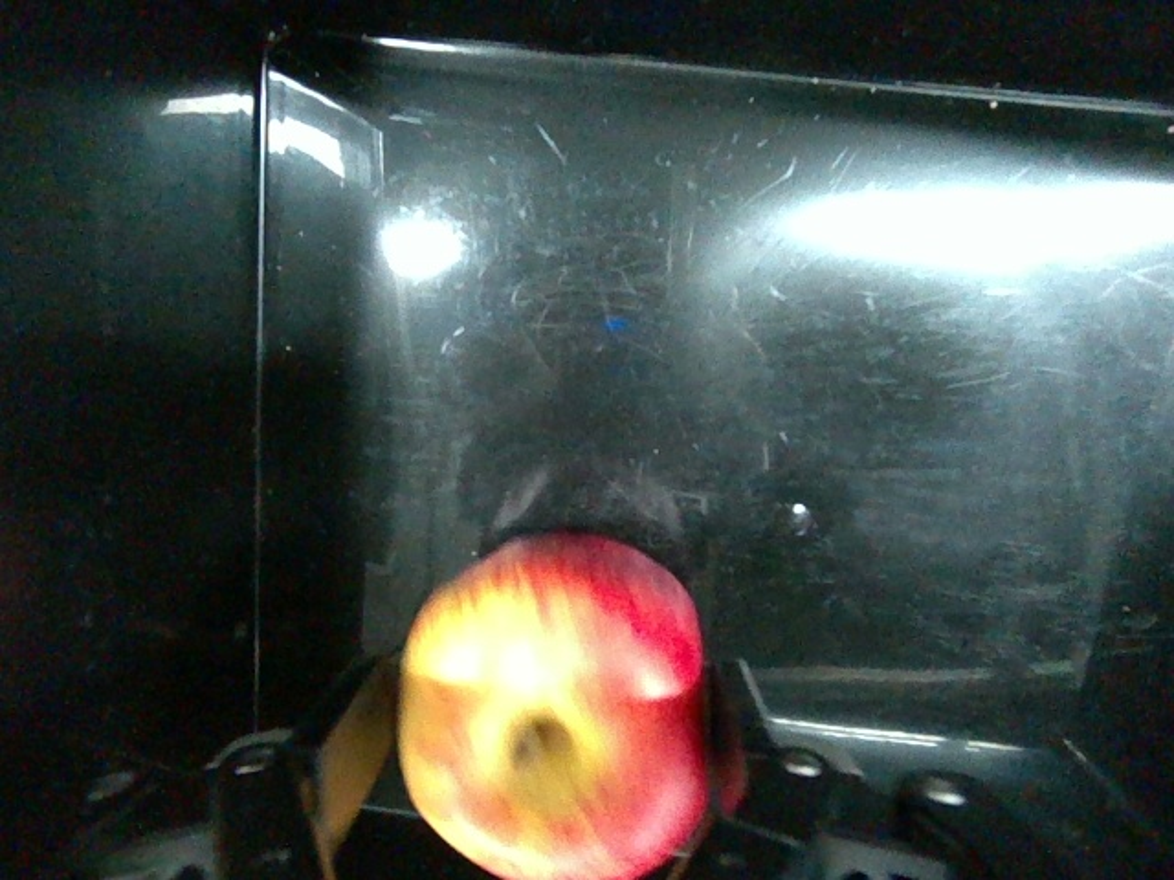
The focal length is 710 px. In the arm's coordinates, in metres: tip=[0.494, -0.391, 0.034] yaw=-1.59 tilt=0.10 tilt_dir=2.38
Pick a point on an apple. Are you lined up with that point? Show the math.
Apple: pixel (553, 741)
Spot straight below the gripper: (548, 716)
Gap right in the image ≈ 0.005 m
Gap up in the image ≈ 0.011 m, ignoring height (the point only appears below the landing spot because of the viewpoint)
Image right, in the arm's axes = (cos(yaw), sin(yaw)) = (cos(-1.59), sin(-1.59)) = (-0.019, -1.000)
Image up, in the arm's axes = (-sin(yaw), cos(yaw)) = (1.000, -0.019)
Move = gap right × image right + gap up × image up = 0.005 × (-0.019, -1.000) + 0.011 × (1.000, -0.019) = (0.011, -0.005) m
Goal = tip + move = (0.494, -0.391) + (0.011, -0.005) = (0.505, -0.396) m
Length of the move = √(0.011² + (-0.005)²) = 0.012 m
Lined up (within 0.02 m)? 0.012 < 0.02, so yes
